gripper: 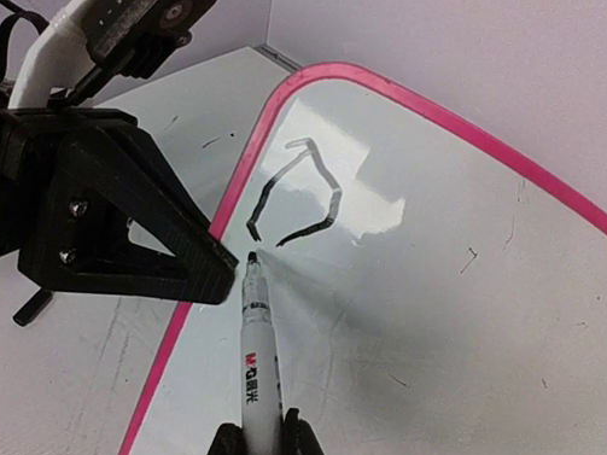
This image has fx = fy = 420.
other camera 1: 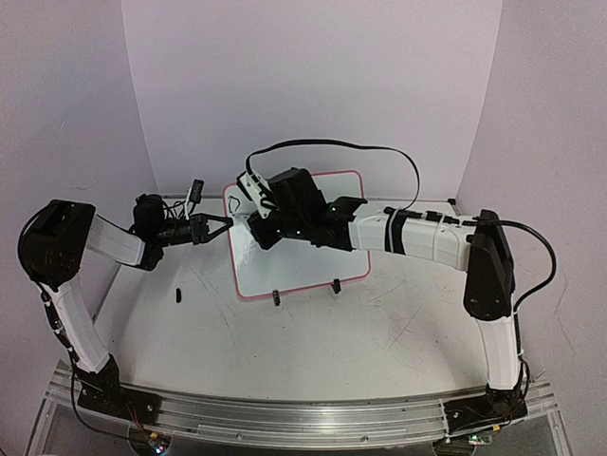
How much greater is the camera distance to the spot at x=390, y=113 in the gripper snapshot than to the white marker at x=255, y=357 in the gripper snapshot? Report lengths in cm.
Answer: about 2.9 centimeters
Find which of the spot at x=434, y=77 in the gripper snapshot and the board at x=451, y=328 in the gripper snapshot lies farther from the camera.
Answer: the spot at x=434, y=77 in the gripper snapshot
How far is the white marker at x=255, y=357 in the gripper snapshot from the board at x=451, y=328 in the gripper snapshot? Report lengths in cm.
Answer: about 7.4 centimeters
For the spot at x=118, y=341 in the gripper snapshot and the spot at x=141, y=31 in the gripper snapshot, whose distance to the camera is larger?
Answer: the spot at x=118, y=341 in the gripper snapshot
